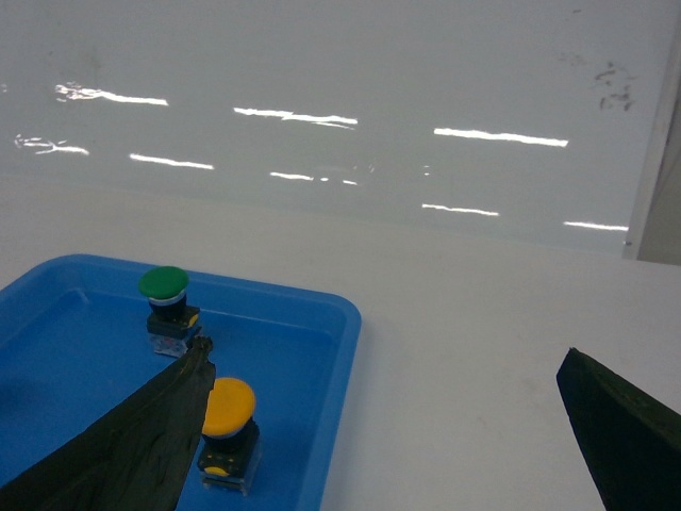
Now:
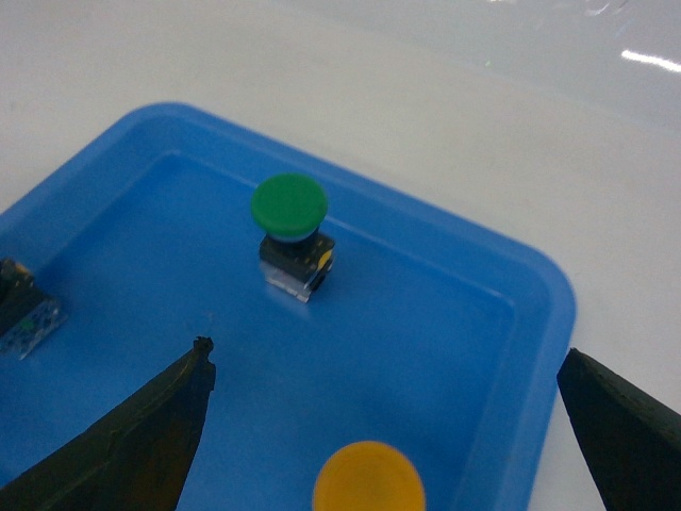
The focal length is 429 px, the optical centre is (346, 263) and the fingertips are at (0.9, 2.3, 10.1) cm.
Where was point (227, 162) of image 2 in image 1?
[118, 287]
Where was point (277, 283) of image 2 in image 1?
[163, 351]
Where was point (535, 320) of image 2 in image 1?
[339, 335]
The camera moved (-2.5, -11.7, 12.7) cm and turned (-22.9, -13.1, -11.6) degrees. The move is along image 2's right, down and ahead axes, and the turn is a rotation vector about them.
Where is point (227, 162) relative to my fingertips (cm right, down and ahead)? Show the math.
Match in image 1: (118, 287)
Lens distortion: small
Corrected for the turn = (118, 287) rotated by (22.9, 13.1, 11.6) degrees = (237, 78)
Shift in y = 78 - 162 = -84 px
Pixels from centre = 78 - 263 = -185 px
Depth = (focal length * move down - pixels from centre * move ahead) / shift = (429 * (-11.7) - (-185) * 12.7) / (-84) = (-5019.3 - (-2349.5)) / (-84) = -2669.8 / (-84) = 31.8 cm
Right of the camera = (x - centre x) * depth / focal length = (227 - 346) * 31.8 / 429 = -8.8 cm
Down from the camera = (y - centre y) * depth / focal length = (162 - 263) * 31.8 / 429 = -7.5 cm
Offset = (right, down, depth) - fingertips = (-8.8, -7.5, 31.8) - (0.9, 2.3, 10.1) = (-9.7, -9.8, 21.7) cm
Is that point where the fingertips would close? no
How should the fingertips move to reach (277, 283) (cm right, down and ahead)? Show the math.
Match in image 1: (163, 351)
Lens distortion: small
Corrected for the turn = (163, 351) rotated by (22.9, 13.1, 11.6) degrees = (273, 150)
Shift in y = 150 - 283 = -133 px
Pixels from centre = 150 - 263 = -113 px
Depth = (focal length * move down - pixels from centre * move ahead) / shift = (429 * (-11.7) - (-113) * 12.7) / (-133) = (-5019.3 - (-1435.1)) / (-133) = -3584.2 / (-133) = 26.9 cm
Right of the camera = (x - centre x) * depth / focal length = (277 - 346) * 26.9 / 429 = -4.3 cm
Down from the camera = (y - centre y) * depth / focal length = (283 - 263) * 26.9 / 429 = 1.3 cm
Offset = (right, down, depth) - fingertips = (-4.3, 1.3, 26.9) - (0.9, 2.3, 10.1) = (-5.2, -1.0, 16.8) cm
Is that point where the fingertips would close? no
